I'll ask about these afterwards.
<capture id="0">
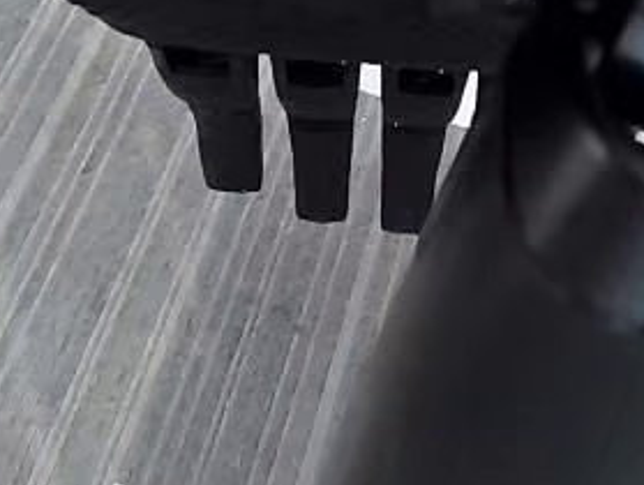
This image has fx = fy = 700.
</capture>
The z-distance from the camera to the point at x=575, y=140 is 4.9 cm.
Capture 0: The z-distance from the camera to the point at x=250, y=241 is 71.5 cm.
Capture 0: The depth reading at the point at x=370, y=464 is 7.4 cm.
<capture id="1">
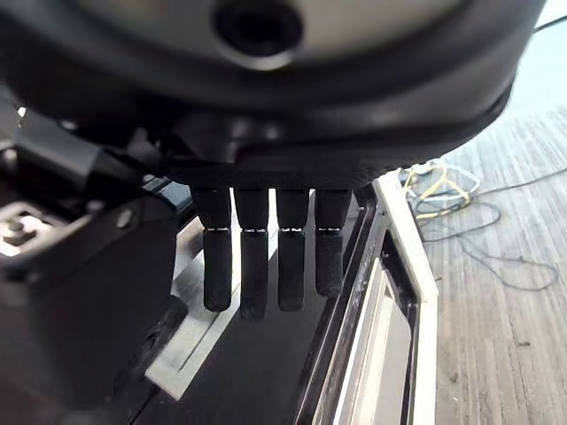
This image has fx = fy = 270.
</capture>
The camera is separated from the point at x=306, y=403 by 19.9 cm.
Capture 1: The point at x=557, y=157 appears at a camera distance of 89.3 cm.
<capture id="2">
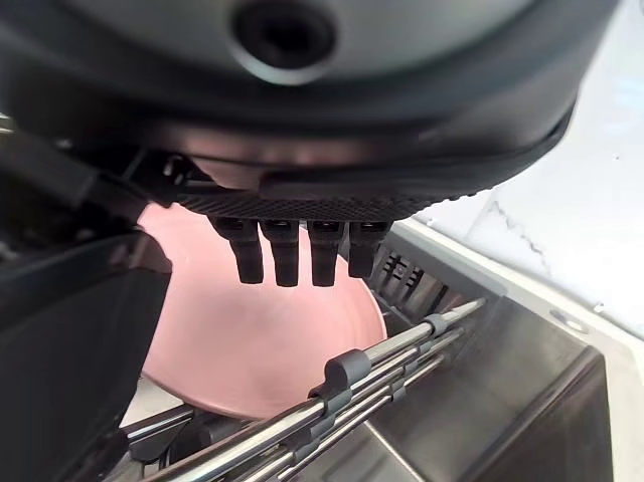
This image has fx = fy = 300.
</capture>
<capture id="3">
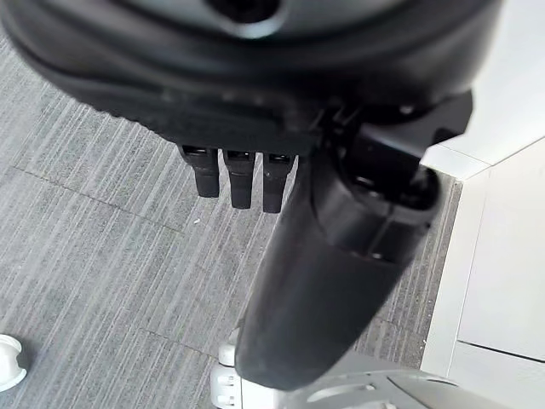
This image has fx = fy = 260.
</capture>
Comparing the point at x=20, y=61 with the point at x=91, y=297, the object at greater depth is the point at x=20, y=61.
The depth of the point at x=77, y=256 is 64.5 cm.
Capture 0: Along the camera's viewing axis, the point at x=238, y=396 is 66.3 cm out.
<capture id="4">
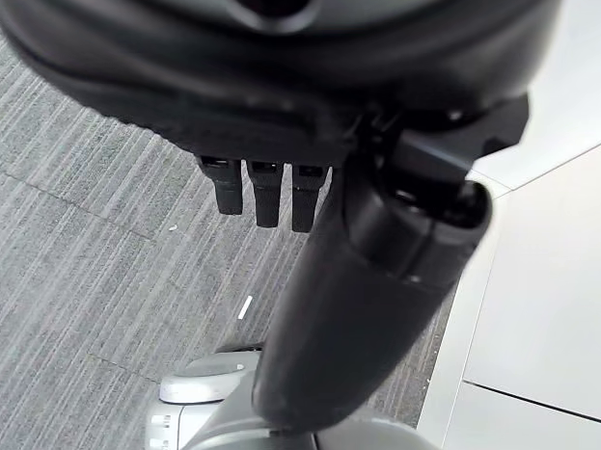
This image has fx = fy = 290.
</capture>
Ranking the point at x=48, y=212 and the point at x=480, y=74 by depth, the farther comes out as the point at x=48, y=212.
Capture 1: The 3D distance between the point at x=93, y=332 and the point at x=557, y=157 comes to 131.1 cm.
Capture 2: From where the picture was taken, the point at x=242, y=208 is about 8.3 cm away.
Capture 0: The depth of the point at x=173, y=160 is 73.5 cm.
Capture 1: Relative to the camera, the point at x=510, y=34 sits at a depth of 4.2 cm.
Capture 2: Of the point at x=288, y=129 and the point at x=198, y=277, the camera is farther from the point at x=198, y=277.
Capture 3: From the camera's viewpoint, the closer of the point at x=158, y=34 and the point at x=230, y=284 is the point at x=158, y=34.
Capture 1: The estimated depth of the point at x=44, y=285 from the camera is 5.5 cm.
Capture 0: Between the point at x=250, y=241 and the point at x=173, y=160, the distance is 11.2 cm.
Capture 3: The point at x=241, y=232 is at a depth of 68.2 cm.
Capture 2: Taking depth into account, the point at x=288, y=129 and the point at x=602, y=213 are 40.1 cm apart.
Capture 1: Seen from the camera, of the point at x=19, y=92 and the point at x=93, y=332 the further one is the point at x=93, y=332.
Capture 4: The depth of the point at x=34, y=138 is 66.8 cm.
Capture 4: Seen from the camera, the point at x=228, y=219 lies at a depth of 67.3 cm.
